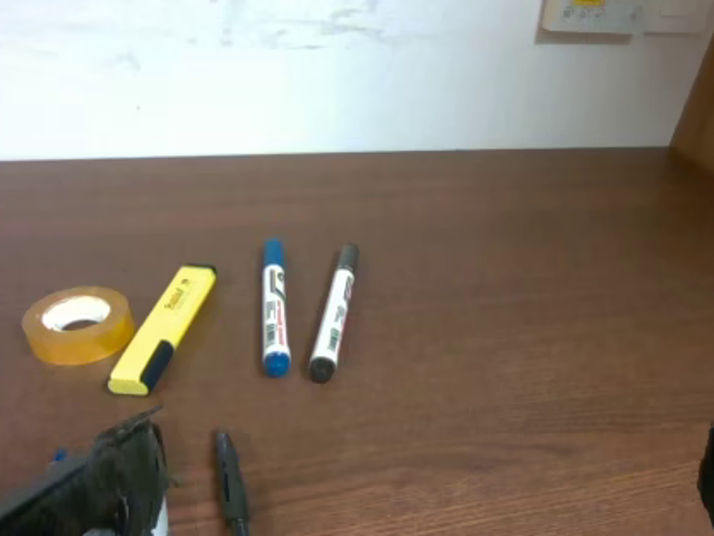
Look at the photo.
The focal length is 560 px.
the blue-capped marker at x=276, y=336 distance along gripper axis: 22 cm
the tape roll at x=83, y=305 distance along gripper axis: 23 cm
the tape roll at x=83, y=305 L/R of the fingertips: left
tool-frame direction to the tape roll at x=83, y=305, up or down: down
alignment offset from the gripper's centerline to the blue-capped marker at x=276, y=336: 10 cm to the left and 12 cm down
